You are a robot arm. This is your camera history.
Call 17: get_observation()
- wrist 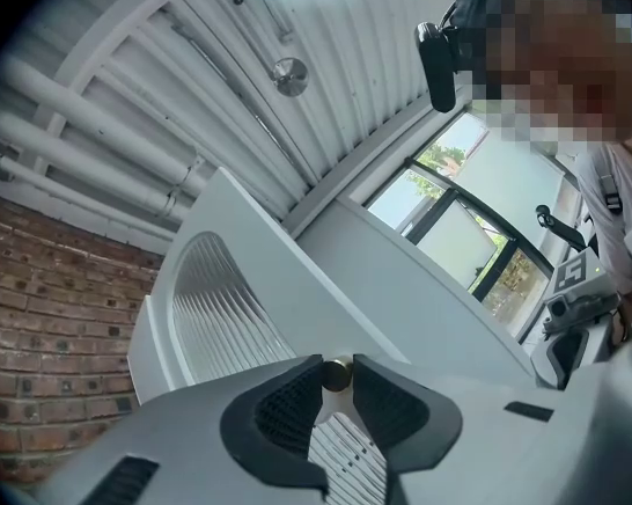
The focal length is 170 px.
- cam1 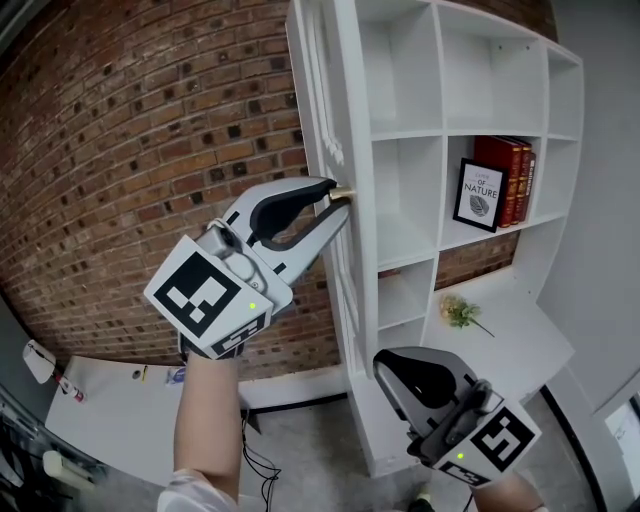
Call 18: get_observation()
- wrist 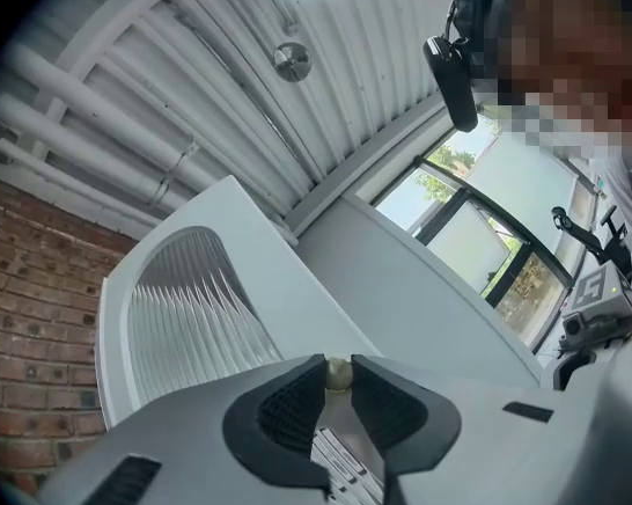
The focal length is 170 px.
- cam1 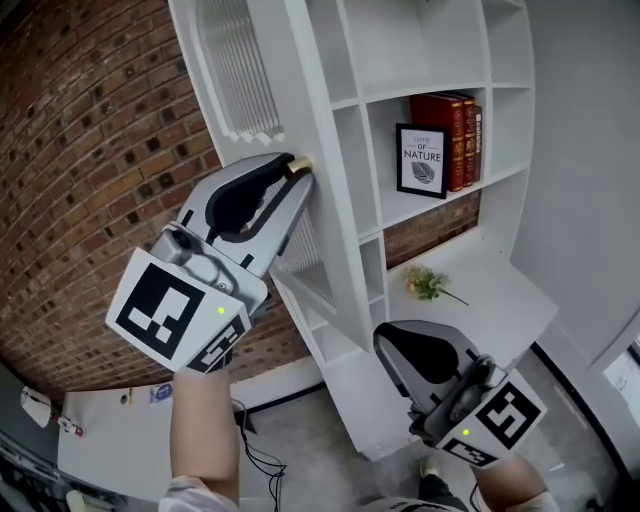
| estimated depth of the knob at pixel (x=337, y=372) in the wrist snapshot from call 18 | 0.09 metres |
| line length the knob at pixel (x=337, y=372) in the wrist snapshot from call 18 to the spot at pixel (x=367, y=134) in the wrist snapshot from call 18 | 1.98 metres |
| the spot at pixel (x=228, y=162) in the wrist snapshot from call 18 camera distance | 1.06 metres |
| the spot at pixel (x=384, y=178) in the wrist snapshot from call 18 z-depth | 1.67 metres |
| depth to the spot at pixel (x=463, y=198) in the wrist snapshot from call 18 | 1.35 metres |
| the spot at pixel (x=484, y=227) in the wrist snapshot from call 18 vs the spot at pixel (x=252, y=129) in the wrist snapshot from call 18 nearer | the spot at pixel (x=252, y=129) in the wrist snapshot from call 18 |
